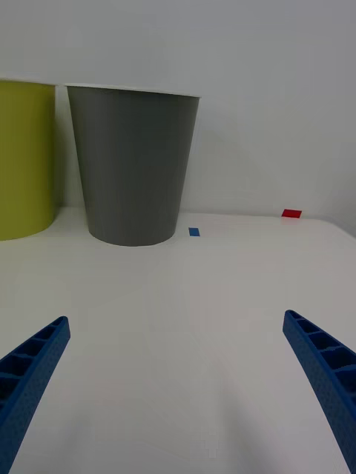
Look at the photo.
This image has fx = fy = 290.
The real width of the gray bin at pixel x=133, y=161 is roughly 161 mm.
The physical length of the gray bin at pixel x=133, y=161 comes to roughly 226 mm.
